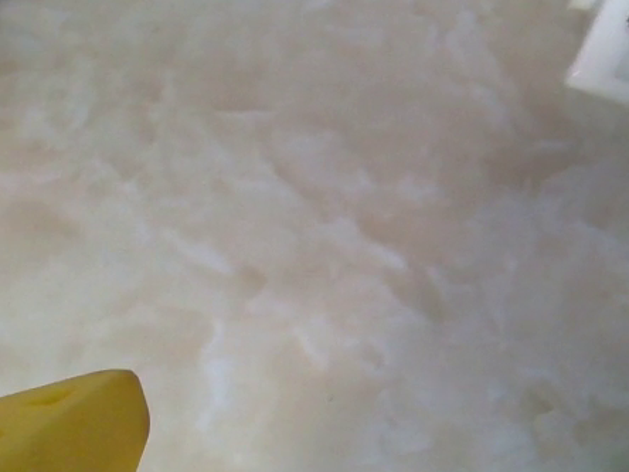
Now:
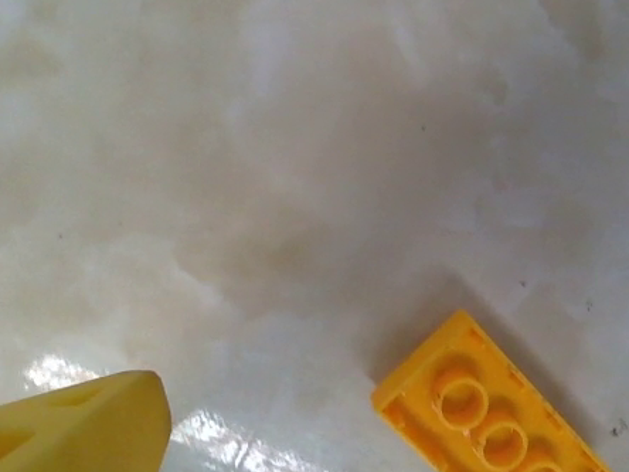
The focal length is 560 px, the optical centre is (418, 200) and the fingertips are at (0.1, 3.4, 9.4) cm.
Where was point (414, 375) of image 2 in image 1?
out of view
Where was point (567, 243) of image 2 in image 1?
[452, 453]
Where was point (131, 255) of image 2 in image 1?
out of view
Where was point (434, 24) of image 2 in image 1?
[324, 328]
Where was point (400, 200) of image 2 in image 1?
[325, 453]
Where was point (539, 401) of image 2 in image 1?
out of view
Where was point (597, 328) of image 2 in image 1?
out of view
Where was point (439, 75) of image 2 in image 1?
[335, 360]
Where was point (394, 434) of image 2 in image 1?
out of view
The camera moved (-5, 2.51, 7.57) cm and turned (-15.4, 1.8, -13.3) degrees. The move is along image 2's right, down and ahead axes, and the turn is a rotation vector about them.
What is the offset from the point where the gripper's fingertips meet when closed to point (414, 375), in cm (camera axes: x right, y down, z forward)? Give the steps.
Same point in image 1: out of view, so can't triangulate
Estimated depth ≈ 13.2 cm
Right of the camera = (x - centre x) × depth / focal length = (414 - 418) × 13.2 / 560 = -0.1 cm
Down from the camera = (y - centre y) × depth / focal length = (375 - 200) × 13.2 / 560 = 4.1 cm
From the fingertips = (right, down, depth) - fingertips = (-0.1, 4.1, 13.2) - (0.1, 3.4, 9.4) = (-0.2, 0.7, 3.8) cm
Is that point where the fingertips would close? no
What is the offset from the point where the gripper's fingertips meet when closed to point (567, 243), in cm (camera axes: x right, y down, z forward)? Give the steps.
Same point in image 1: (452, 453)
Lens distortion: small
With the camera's turn undone = (452, 453) rotated by (15.4, -1.8, 13.3) degrees = (395, 288)
Parallax in x = 395 - 567 = -172 px
Pixels from centre = 395 - 418 = -23 px
Depth = (focal length × move right - pixels from centre × move ahead) / parallax = (560 × (-5) - (-23) × 7.57) / (-172) = (-2800 - (-174.11)) / (-172) = -2625.89 / (-172) = 15.3 cm
Right of the camera = (x - centre x) × depth / focal length = (567 - 418) × 15.3 / 560 = 4.1 cm
Down from the camera = (y - centre y) × depth / focal length = (243 - 200) × 15.3 / 560 = 1.2 cm
From the fingertips = (right, down, depth) - fingertips = (4.1, 1.2, 15.3) - (0.1, 3.4, 9.4) = (4.0, -2.2, 5.9) cm
Is that point where the fingertips would close? no
